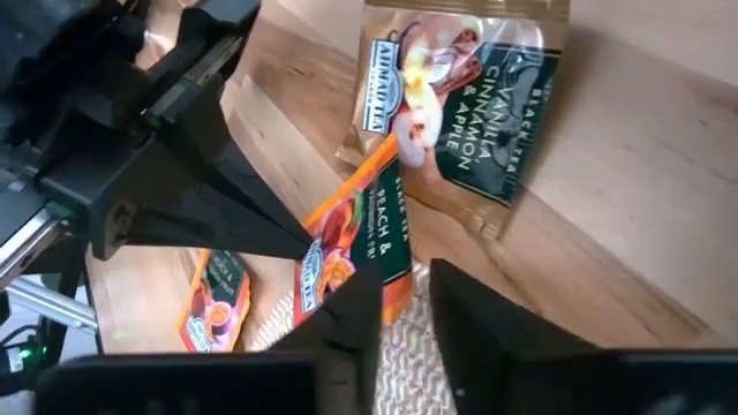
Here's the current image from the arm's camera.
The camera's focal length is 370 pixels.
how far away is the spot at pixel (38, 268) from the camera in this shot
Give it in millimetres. approximately 450 millimetres
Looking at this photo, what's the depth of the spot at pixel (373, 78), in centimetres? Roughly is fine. approximately 14 centimetres
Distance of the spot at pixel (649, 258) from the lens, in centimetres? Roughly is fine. approximately 9 centimetres
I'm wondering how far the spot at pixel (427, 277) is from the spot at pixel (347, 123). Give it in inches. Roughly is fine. approximately 3 inches
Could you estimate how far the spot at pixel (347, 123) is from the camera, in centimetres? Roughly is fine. approximately 16 centimetres
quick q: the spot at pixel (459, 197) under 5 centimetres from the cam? no
